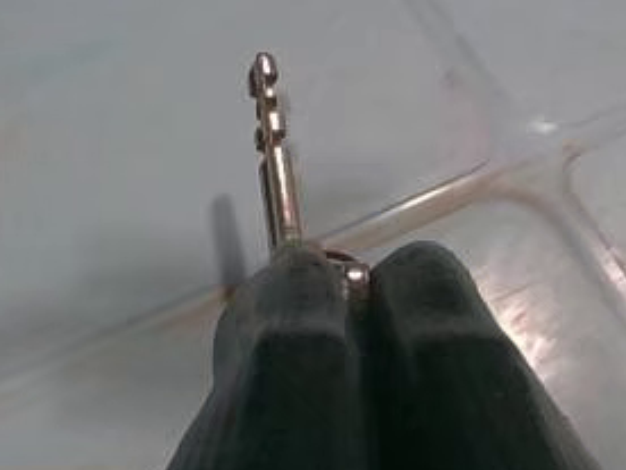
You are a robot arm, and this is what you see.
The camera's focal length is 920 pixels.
Q: Quick one: point (293,328) or point (543,44), which is farther out from the camera?
A: point (543,44)
Q: Let me know the depth of point (393,241).
A: approximately 0.130 m
Q: Which of point (398,119) and point (246,391) is at the front, depth-wise?
A: point (246,391)
Q: What's the 3D distance point (246,391) to point (511,157)?
A: approximately 0.083 m
Q: Measure point (543,44) to point (64,164), straight line.
A: approximately 0.082 m
Q: If you measured straight from point (293,328) to point (398,119) with a ruler, what would you get?
A: approximately 0.075 m
Q: Range to point (64,164)?
A: approximately 0.138 m
